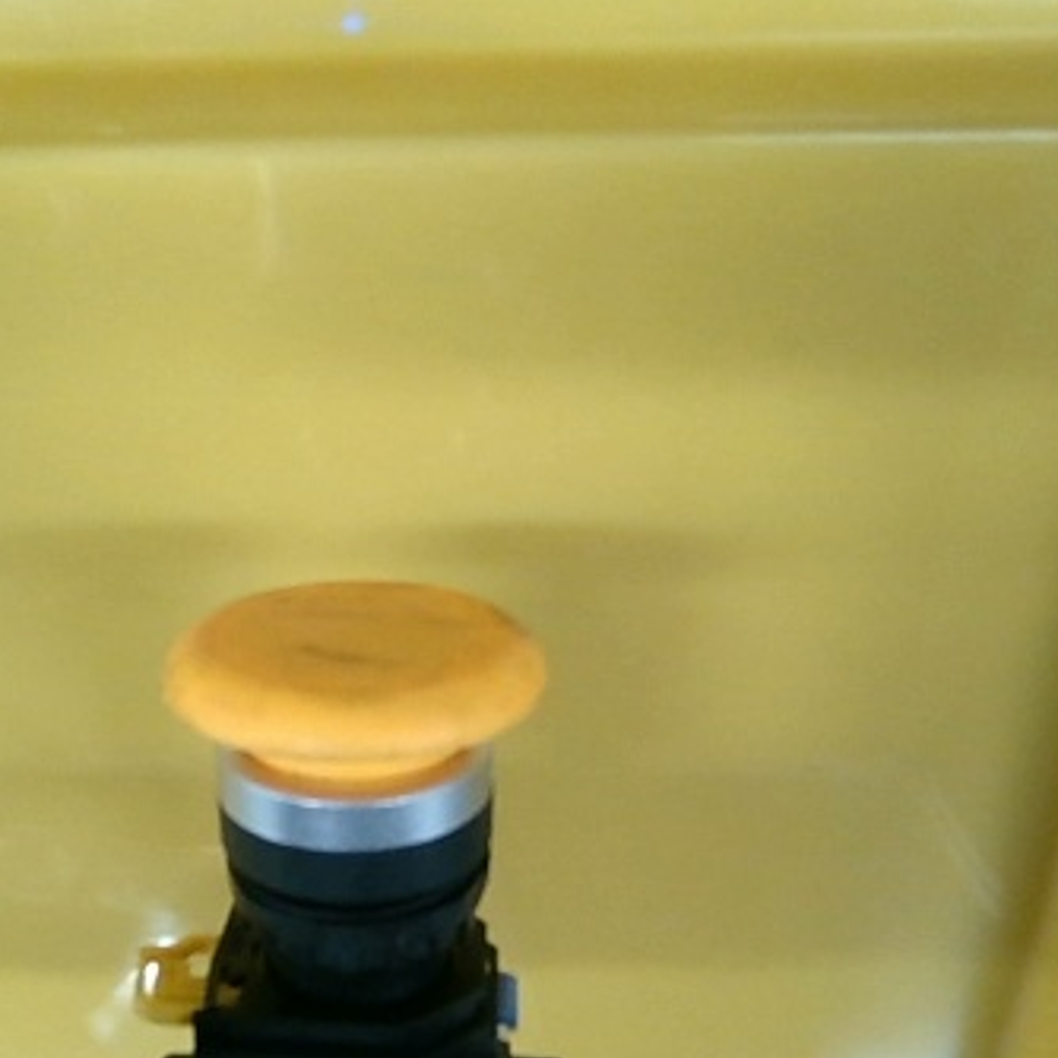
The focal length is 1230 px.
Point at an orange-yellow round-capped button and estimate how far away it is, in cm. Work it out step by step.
Location: (350, 682)
Edges: (166, 687), (540, 687)
Apparent size = 540 - 166 = 374 px
Physical size ≈ 4.1 cm
Depth = focal length · physical size / apparent size = 1230 · 4.1 / 374 = 13.5 cm
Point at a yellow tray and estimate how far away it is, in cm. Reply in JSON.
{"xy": [910, 334], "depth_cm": 16.6}
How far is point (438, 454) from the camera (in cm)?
17.3
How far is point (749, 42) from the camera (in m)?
0.132
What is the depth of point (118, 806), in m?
0.199
